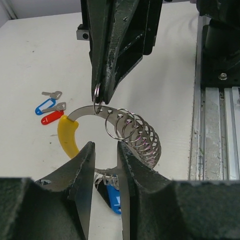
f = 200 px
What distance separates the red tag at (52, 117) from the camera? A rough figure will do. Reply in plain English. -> As far as I can tell, the red tag at (52, 117) is 39 cm from the camera.
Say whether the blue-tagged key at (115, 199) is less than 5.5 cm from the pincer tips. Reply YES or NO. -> NO
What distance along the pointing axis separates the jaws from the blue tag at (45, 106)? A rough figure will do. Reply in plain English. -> Only counting the approach direction, the blue tag at (45, 106) is forward of the fingertip plane by 20 cm.
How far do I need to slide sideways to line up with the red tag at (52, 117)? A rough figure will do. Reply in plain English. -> To be in line with the red tag at (52, 117), the fingertips should slide 11 cm left.
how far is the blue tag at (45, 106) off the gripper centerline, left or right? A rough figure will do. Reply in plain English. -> The side offset from the fingertips to the blue tag at (45, 106) works out to 13 cm left.
